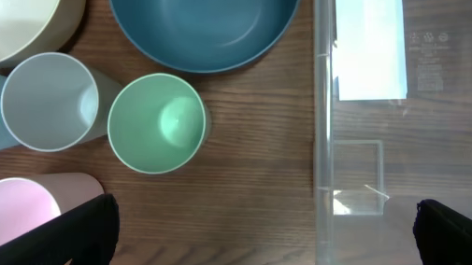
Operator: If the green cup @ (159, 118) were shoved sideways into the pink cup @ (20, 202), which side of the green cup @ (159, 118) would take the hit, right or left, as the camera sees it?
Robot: left
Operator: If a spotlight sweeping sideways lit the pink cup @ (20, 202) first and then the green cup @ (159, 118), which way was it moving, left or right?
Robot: right
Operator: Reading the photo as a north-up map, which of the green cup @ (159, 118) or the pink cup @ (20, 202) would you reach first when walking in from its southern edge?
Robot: the pink cup
